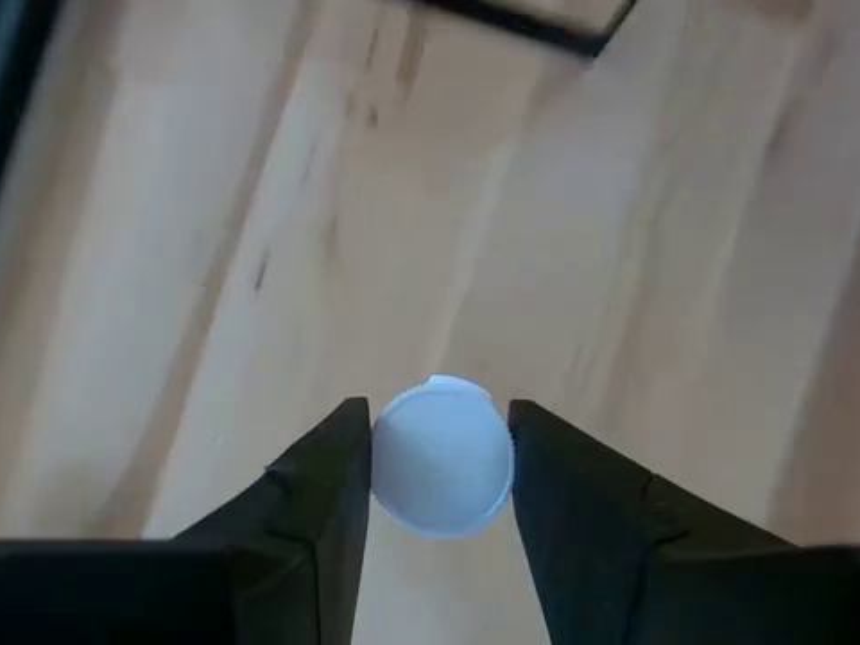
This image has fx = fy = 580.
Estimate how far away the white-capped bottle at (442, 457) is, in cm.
9.6
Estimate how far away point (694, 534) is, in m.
0.060
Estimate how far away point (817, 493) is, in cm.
21.6
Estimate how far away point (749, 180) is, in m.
0.218
